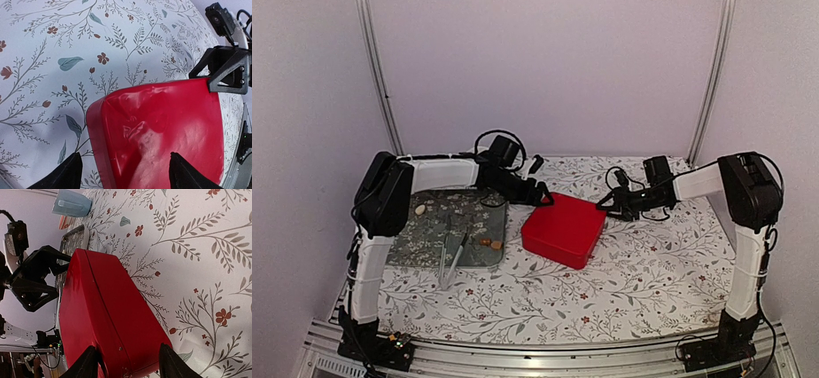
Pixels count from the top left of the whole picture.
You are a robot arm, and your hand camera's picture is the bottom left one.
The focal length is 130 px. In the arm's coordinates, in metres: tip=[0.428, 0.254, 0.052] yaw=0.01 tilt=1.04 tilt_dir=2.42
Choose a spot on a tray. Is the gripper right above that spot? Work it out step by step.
Tray: pixel (75, 238)
Where the gripper would land: (128, 351)
Error right in the picture: about -0.351 m
Error up in the picture: about 0.270 m
Picture right, in the arm's axes = (cos(yaw), sin(yaw)) = (cos(0.01), sin(0.01)) = (1.000, 0.010)
Picture up, in the arm's axes = (-sin(yaw), cos(yaw)) = (-0.010, 1.000)
Move = error right * picture right + error up * picture up = -0.351 * (1.000, 0.010) + 0.270 * (-0.010, 1.000) = (-0.354, 0.266) m
Goal = tip + move = (0.428, 0.254) + (-0.354, 0.266) = (0.074, 0.520) m
Distance to move = sqrt((-0.354)^2 + 0.266^2) = 0.443 m
Lined up (within 0.02 m)? 0.443 >= 0.02, so no
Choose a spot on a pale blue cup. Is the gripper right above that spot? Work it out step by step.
Pale blue cup: pixel (73, 204)
Where the gripper would land: (128, 351)
Error right in the picture: about -0.216 m
Error up in the picture: about 0.301 m
Picture right, in the arm's axes = (cos(yaw), sin(yaw)) = (cos(0.01), sin(0.01)) = (1.000, 0.010)
Picture up, in the arm's axes = (-sin(yaw), cos(yaw)) = (-0.010, 1.000)
Move = error right * picture right + error up * picture up = -0.216 * (1.000, 0.010) + 0.301 * (-0.010, 1.000) = (-0.219, 0.299) m
Goal = tip + move = (0.428, 0.254) + (-0.219, 0.299) = (0.209, 0.553) m
Distance to move = sqrt((-0.219)^2 + 0.299^2) = 0.371 m
Lined up (within 0.02 m)? 0.371 >= 0.02, so no
